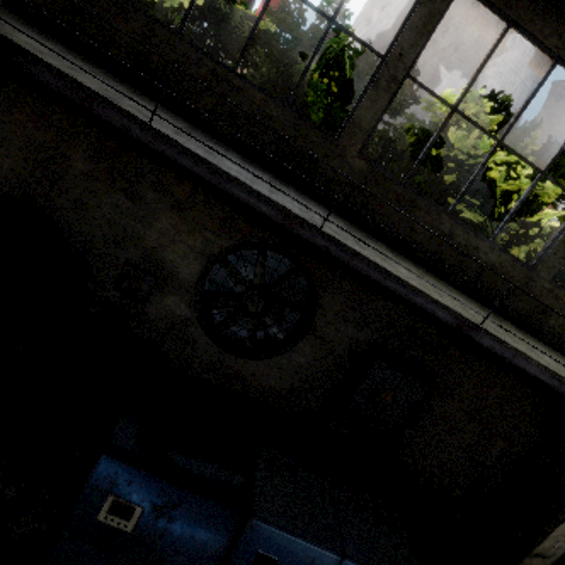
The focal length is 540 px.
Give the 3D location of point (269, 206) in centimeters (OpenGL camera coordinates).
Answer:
(-16, 86, -700)

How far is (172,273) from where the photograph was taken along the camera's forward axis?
9677 millimetres

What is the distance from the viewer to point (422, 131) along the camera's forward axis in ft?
53.7

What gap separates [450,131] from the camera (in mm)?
15469

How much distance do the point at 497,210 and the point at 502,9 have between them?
680 centimetres

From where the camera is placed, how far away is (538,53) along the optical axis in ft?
244

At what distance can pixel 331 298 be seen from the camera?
9879 millimetres

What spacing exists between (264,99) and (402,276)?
3.61m

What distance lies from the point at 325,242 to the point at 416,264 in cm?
308

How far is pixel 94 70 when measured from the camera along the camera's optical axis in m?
8.09

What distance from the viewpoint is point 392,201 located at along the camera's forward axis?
9.43 m

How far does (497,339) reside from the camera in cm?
746

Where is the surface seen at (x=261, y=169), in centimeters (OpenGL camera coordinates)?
(-34, 167, -904)

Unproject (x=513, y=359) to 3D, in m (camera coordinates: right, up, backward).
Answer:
(3.25, -1.14, -7.67)

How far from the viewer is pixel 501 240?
1496cm
